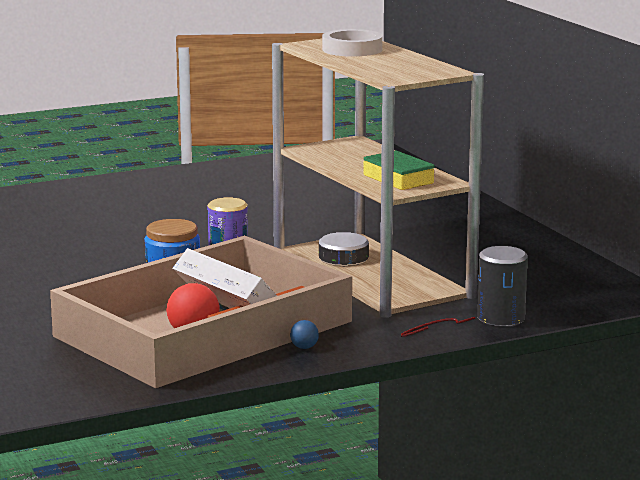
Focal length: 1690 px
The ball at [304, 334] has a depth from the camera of 249 cm.
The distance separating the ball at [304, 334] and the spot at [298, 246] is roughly 46 cm.
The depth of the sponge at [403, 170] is 263 cm.
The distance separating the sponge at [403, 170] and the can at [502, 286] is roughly 24 cm.
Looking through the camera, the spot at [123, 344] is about 242 cm away.
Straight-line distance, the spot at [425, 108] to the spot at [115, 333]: 119 cm.
